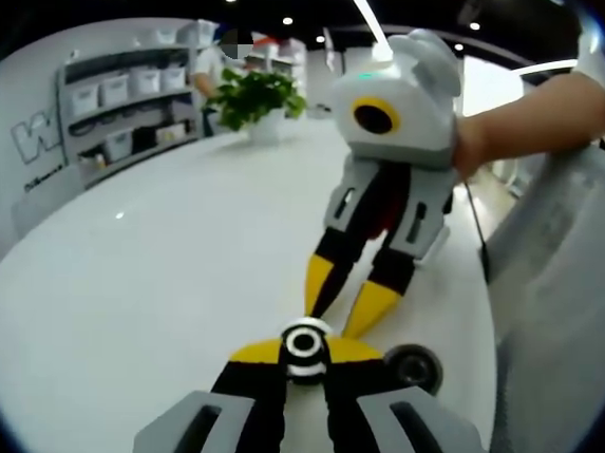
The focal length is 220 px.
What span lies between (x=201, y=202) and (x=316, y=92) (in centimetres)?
508.7

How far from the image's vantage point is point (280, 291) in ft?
0.59

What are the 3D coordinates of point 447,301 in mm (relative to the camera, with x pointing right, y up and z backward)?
(125, -63, -155)

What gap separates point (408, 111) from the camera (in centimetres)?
9.5

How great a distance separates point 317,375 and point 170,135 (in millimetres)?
2552

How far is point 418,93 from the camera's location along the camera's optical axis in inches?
3.42

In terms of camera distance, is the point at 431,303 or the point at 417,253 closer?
the point at 417,253

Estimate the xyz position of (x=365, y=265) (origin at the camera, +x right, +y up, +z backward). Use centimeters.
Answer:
(6.0, -3.7, -20.3)

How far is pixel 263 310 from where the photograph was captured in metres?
0.16

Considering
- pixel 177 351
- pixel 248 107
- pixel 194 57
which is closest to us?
pixel 177 351

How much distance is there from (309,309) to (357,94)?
0.14m

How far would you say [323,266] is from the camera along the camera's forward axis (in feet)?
0.49

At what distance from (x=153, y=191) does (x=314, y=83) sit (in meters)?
5.06

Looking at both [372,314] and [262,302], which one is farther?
[262,302]

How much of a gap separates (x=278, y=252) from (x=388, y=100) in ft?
0.57

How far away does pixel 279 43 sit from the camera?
3014mm

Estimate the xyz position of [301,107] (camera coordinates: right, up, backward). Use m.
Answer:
(-0.002, 0.433, -0.732)

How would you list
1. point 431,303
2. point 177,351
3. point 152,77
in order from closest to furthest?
point 177,351, point 431,303, point 152,77

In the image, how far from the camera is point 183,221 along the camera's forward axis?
29.8cm

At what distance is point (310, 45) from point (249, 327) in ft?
18.92

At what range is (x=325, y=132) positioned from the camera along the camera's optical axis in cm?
96.7

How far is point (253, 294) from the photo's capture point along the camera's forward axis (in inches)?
7.06

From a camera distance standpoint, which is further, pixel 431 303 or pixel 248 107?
pixel 248 107
